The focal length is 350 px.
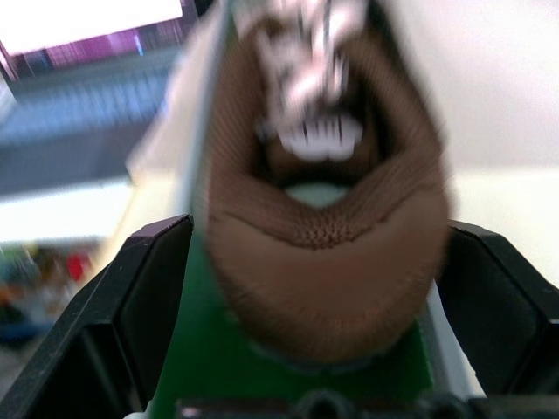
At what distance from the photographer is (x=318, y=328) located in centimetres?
7.0

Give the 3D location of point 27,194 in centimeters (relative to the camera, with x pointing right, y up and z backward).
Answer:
(-26.2, 1.6, -35.6)

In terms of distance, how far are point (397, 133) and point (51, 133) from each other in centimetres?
44.7

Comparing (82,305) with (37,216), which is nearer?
(82,305)

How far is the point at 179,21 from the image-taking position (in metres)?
0.427

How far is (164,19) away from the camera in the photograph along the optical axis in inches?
16.85

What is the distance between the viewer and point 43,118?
1.433 ft

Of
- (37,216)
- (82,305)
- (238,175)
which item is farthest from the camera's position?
(37,216)

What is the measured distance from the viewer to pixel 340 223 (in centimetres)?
7.9

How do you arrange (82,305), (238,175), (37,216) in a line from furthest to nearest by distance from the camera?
(37,216) → (238,175) → (82,305)

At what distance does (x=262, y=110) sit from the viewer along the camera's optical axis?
0.344ft

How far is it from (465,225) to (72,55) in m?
0.535

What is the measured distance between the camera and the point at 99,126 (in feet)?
1.311

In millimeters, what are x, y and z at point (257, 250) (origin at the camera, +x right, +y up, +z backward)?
(-5, -9, -78)

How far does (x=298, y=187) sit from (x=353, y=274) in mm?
43

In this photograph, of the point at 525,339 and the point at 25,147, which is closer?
the point at 525,339

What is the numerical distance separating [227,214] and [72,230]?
0.294m

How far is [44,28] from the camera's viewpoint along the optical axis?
0.446m

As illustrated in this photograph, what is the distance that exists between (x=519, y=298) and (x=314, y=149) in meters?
0.065

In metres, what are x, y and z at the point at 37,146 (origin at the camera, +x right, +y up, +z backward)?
(-0.285, 0.075, -0.403)

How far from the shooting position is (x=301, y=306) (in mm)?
72

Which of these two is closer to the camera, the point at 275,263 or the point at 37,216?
the point at 275,263

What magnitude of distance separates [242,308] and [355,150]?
58 mm
